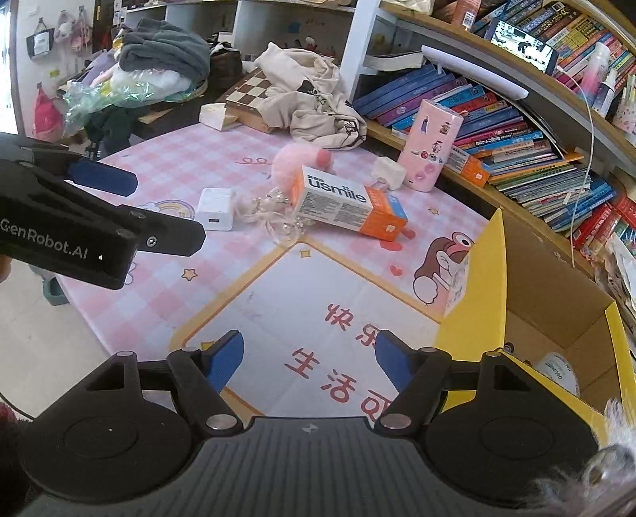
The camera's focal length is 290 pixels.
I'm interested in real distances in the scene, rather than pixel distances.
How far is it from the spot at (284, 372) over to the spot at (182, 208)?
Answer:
24.6 cm.
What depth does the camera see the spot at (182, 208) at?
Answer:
35.8 cm.
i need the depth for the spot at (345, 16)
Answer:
68.8 cm.
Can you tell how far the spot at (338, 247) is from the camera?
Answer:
36.6 cm.
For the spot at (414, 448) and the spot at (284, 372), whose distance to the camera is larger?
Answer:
The spot at (284, 372).
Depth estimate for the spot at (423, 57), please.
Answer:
47.3 cm.
